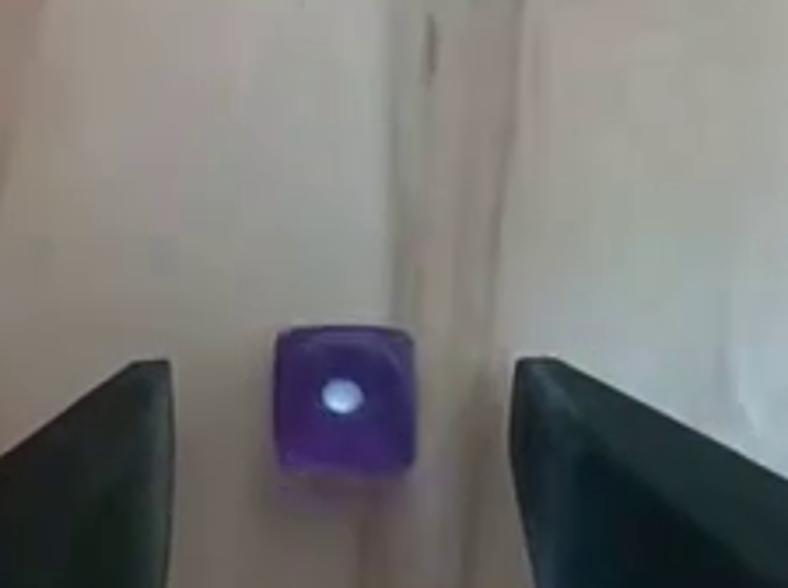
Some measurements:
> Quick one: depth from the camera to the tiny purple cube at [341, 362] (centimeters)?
around 10.4 centimeters
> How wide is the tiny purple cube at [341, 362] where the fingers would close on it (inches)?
around 0.5 inches
